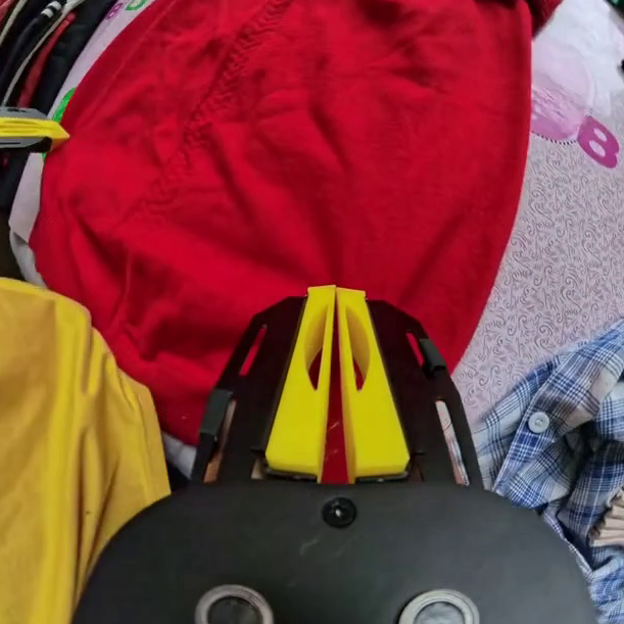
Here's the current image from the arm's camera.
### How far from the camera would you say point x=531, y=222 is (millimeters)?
131 millimeters

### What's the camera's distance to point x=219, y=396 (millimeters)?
75 millimeters

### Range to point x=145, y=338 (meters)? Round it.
0.19 meters

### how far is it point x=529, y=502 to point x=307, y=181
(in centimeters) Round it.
24 centimeters

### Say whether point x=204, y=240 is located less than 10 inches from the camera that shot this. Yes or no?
yes

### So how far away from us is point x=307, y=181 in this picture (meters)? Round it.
0.15 meters

